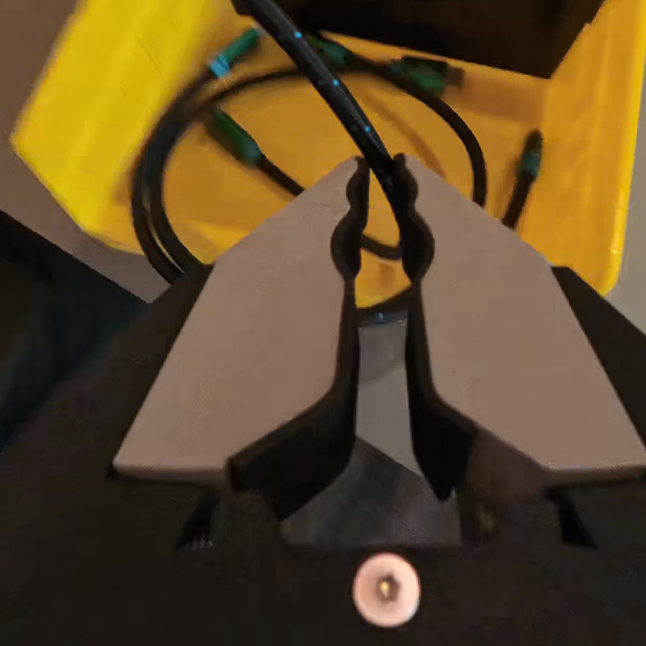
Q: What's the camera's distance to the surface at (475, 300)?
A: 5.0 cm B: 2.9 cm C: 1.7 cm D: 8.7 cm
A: D
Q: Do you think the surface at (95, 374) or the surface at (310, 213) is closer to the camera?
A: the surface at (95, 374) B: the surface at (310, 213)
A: A
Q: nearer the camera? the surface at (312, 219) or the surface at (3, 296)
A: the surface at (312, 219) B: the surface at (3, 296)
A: A
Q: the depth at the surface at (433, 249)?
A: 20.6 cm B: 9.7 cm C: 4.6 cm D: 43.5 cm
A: B
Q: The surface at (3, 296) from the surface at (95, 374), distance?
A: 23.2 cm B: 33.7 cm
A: B
